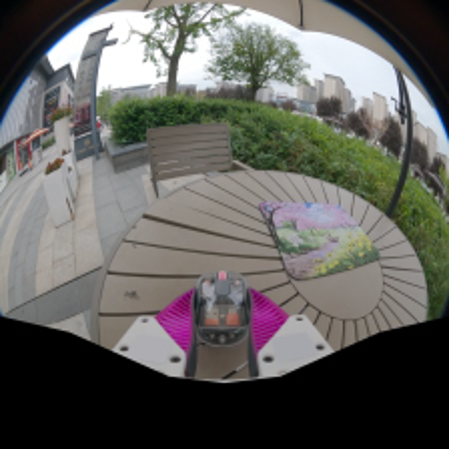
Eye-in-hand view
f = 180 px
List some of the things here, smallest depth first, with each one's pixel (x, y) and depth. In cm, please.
1. floral mouse pad: [315, 241]; 31.3 cm
2. brown slatted chair: [187, 149]; 90.1 cm

